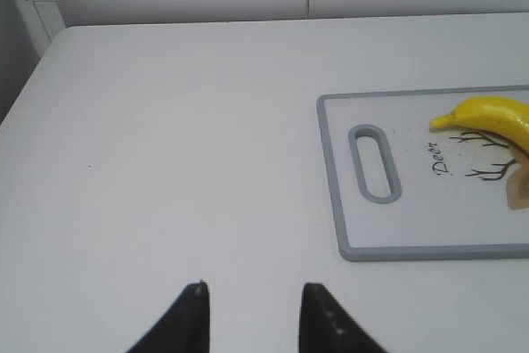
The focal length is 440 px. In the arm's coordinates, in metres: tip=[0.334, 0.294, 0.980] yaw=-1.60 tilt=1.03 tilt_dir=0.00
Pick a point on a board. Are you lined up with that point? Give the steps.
Board: at (344, 215)
Where the gripper would land if it went straight down: below the image
Offset right in the image ≈ 0.079 m
Offset up in the image ≈ 0.196 m
Image right, in the arm's axes = (cos(yaw), sin(yaw)) = (cos(-1.60), sin(-1.60)) = (-0.029, -1.000)
Image up, in the arm's axes = (-sin(yaw), cos(yaw)) = (1.000, -0.029)
Move = offset right · image right + offset up · image up = 0.079 · (-0.029, -1.000) + 0.196 · (1.000, -0.029) = (0.194, -0.085) m
New position = tip + move = (0.334, 0.294) + (0.194, -0.085) = (0.528, 0.209) m
Length of the move = √(0.194² + (-0.085)²) = 0.212 m
Lined up (within 0.02 m)? 0.212 ≥ 0.02, so no
